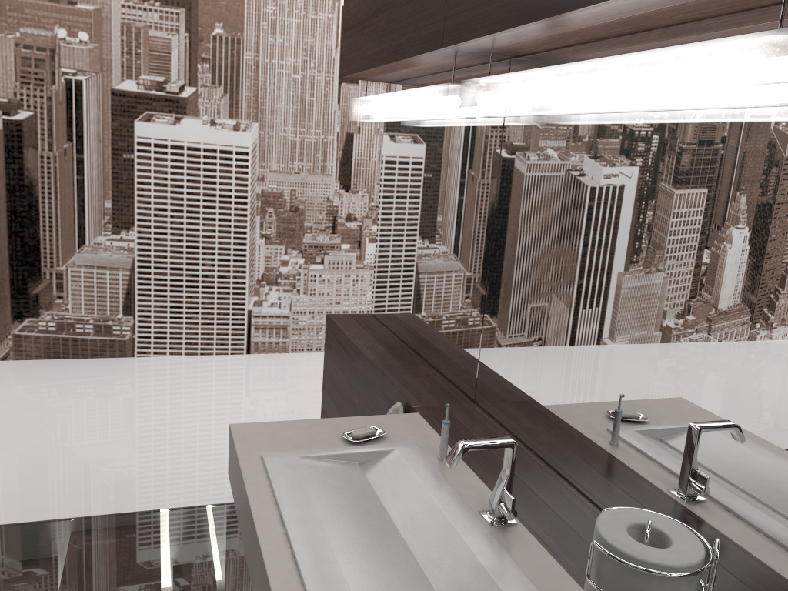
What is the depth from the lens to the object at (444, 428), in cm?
152.6
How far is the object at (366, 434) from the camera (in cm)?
161.9
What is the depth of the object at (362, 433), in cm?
161.8
